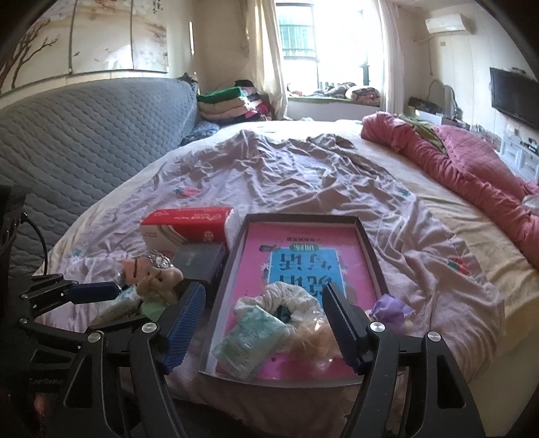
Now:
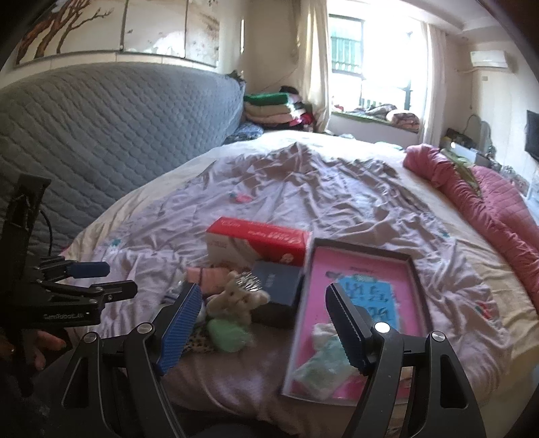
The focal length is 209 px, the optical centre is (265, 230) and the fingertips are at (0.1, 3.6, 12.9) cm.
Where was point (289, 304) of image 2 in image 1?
[205, 279]
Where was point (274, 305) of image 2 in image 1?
[192, 282]
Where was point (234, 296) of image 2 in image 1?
[149, 276]
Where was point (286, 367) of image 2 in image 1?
[209, 344]
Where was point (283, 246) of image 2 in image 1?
[204, 224]
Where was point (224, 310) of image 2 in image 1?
[151, 293]
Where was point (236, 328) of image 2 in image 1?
[160, 308]
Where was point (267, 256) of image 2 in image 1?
[191, 237]
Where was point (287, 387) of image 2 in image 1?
[209, 365]
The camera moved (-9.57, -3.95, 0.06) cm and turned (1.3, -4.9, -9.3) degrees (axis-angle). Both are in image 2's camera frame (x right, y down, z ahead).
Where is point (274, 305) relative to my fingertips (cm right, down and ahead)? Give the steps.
In image 1: (192, 282)
Lens distortion: too large to triangulate
Estimated depth ≈ 26.3 cm
Right of the camera ≈ 1.1 cm
Down from the camera ≈ 9.9 cm
Offset = (right, down, depth) - fingertips = (1.1, 9.9, 26.3) - (0.1, 3.6, 12.9) = (1.0, 6.3, 13.4) cm
Is that point where the fingertips would close? no
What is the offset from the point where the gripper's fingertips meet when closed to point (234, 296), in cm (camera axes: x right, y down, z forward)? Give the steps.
In image 1: (149, 276)
Lens distortion: too large to triangulate
Estimated depth ≈ 23.9 cm
Right of the camera ≈ -3.7 cm
Down from the camera ≈ 7.9 cm
Offset = (right, down, depth) - fingertips = (-3.7, 7.9, 23.9) - (0.1, 3.6, 12.9) = (-3.8, 4.3, 11.0) cm
Is that point where the fingertips would close? no
